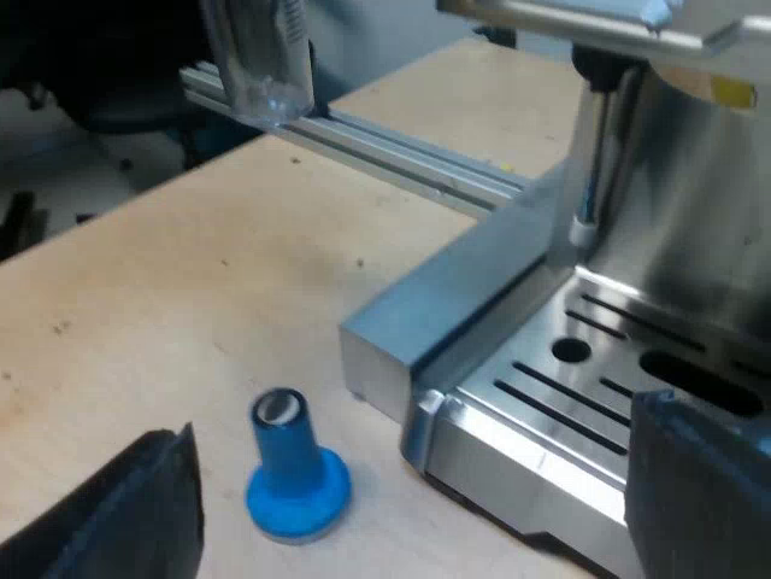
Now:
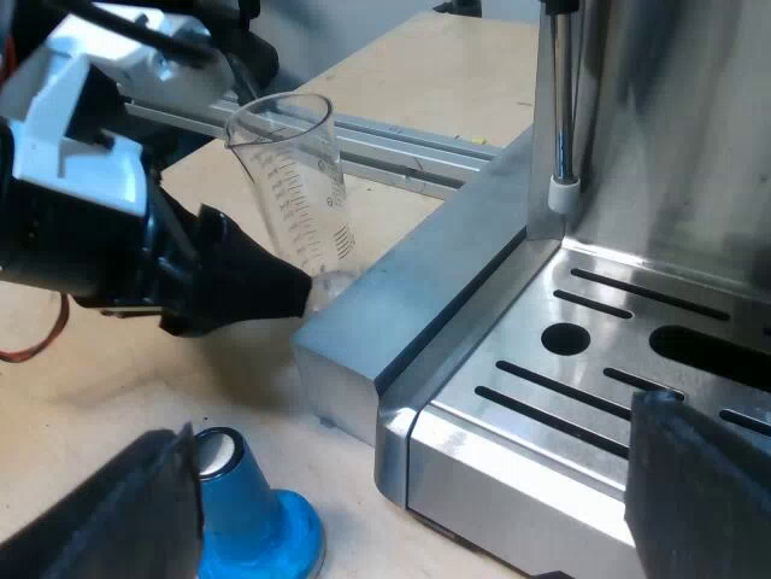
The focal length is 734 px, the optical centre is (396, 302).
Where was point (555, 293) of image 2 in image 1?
[567, 312]
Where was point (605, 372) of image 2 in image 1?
[600, 380]
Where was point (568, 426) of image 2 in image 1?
[566, 419]
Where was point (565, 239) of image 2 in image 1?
[577, 267]
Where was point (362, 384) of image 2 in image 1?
[395, 367]
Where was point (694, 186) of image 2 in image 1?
[690, 239]
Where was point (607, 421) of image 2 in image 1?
[597, 418]
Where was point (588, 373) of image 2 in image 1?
[586, 379]
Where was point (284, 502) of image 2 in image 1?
[324, 457]
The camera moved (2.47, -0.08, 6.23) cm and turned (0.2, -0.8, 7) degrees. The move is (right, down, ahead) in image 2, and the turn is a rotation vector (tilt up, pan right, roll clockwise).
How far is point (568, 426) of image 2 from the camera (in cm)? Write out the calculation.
Same point in image 1: (566, 419)
Lens distortion: small
Without the rotation = (566, 419) rotated by (-0.2, 0.8, -7) degrees = (590, 400)
Parallax in y = 400 - 426 = -26 px
Pixels from centre = 400 - 302 = 98 px
Depth = (focal length * move down - pixels from centre * move ahead) / parallax = (734 * (-0.08) - 98 * 6.23) / (-26) = (-58.72 - 610.54) / (-26) = -669.26 / (-26) = 25.7 cm
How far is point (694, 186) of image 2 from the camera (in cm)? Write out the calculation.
Same point in image 1: (690, 239)
Lens distortion: small
Without the rotation = (690, 239) rotated by (-0.2, 0.8, -7) degrees = (692, 205)
Parallax in y = 205 - 186 = 19 px
Pixels from centre = 205 - 302 = -97 px
Depth = (focal length * move down - pixels from centre * move ahead) / parallax = (734 * (-0.08) - (-97) * 6.23) / 19 = (-58.72 - (-604.31)) / 19 = 545.59 / 19 = 28.7 cm
